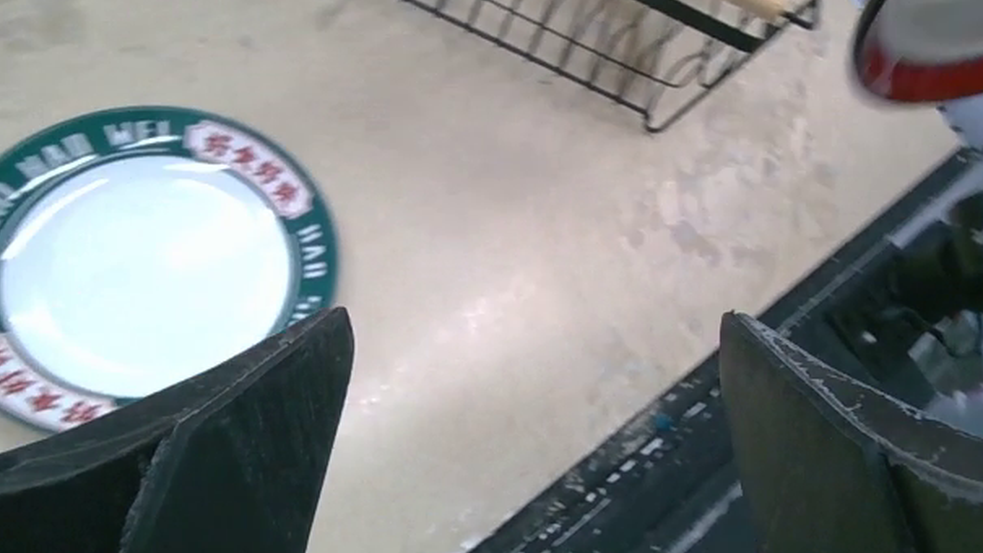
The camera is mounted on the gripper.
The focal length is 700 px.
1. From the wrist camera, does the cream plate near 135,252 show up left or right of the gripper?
Left.
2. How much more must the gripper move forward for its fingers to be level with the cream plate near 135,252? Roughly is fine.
17 centimeters.
